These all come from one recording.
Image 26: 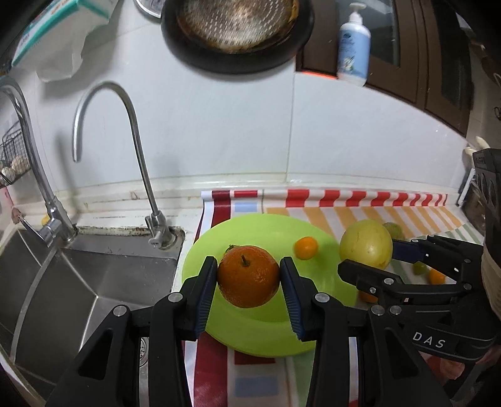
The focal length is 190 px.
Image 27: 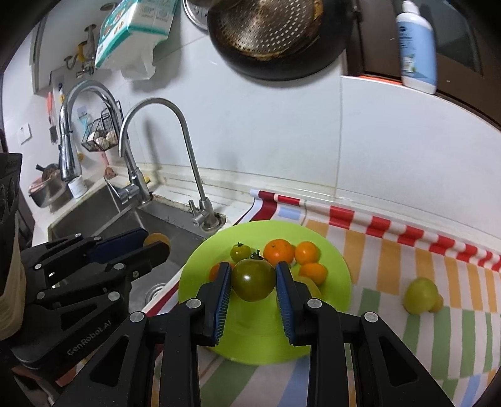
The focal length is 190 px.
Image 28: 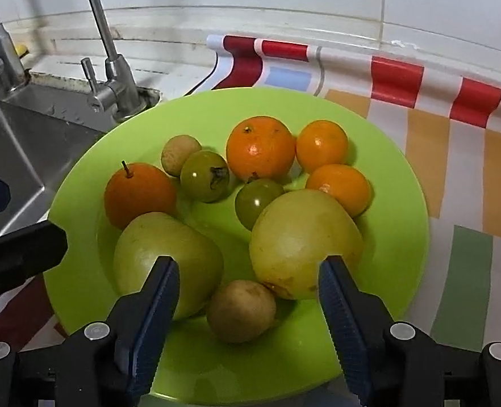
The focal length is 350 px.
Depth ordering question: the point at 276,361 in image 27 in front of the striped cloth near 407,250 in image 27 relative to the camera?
yes
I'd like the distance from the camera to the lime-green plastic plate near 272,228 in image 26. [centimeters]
29.4
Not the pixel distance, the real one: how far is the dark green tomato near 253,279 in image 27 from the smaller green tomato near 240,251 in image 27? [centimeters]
14.9
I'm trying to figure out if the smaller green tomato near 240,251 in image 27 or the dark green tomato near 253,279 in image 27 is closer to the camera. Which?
dark green tomato
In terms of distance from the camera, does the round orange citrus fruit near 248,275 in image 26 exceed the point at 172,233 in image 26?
no
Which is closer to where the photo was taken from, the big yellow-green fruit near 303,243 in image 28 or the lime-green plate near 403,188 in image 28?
big yellow-green fruit
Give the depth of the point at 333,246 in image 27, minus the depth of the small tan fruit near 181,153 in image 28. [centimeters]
5.1
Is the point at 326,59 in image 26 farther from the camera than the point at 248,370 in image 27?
yes
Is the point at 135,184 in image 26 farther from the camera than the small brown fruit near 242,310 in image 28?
yes
